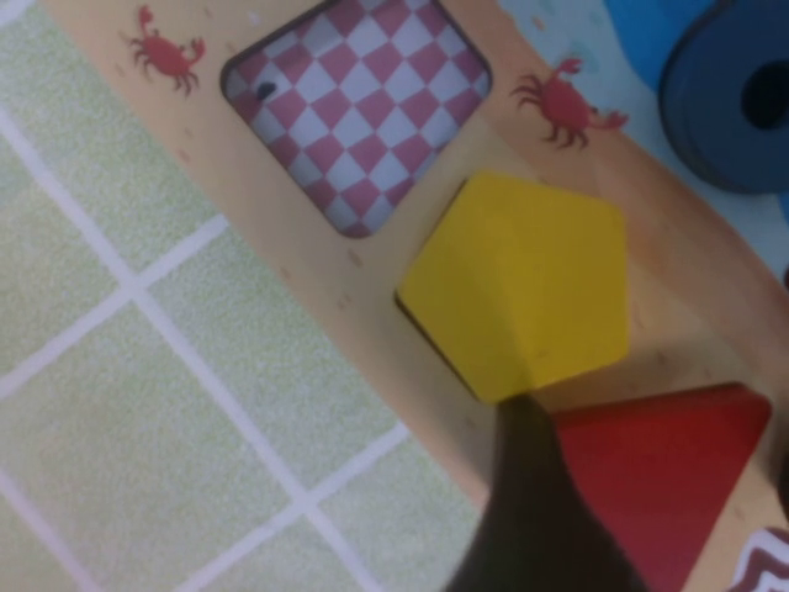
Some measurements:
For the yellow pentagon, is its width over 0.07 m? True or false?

False.

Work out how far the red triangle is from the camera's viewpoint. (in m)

0.120 m.

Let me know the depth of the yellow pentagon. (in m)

0.119 m.

